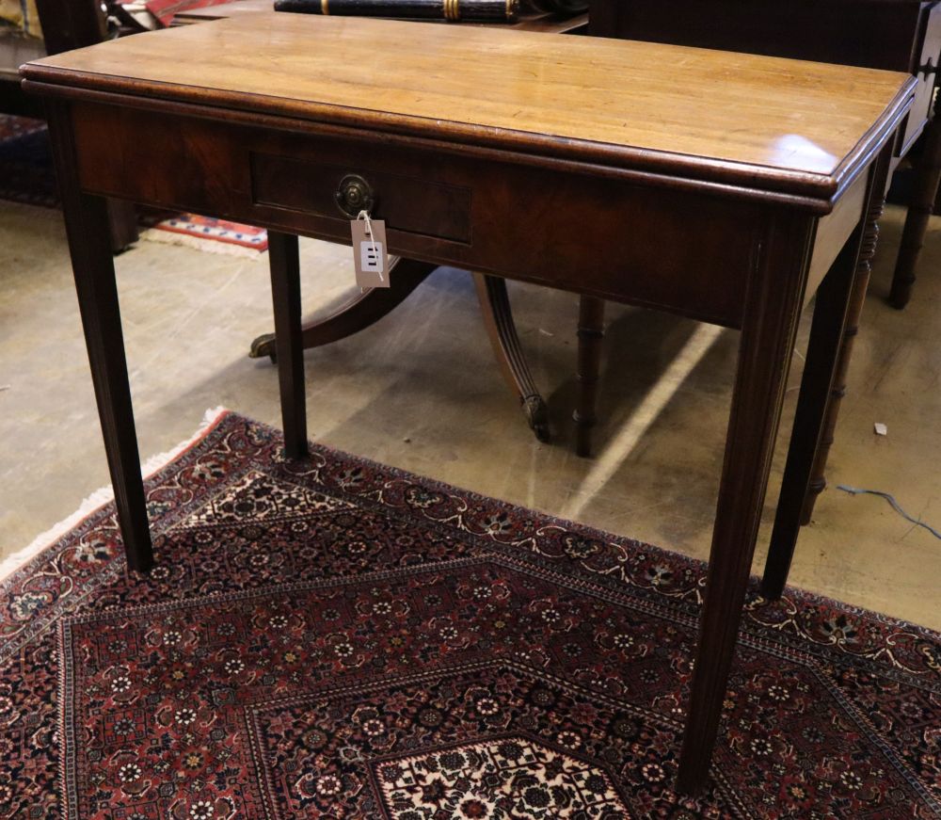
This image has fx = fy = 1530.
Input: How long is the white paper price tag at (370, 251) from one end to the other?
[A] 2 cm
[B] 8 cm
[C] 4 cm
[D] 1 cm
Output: B
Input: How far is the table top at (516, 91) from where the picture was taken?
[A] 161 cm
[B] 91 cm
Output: A
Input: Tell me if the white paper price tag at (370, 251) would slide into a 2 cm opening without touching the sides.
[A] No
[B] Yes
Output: A
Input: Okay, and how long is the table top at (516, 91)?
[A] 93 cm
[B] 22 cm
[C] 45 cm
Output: A
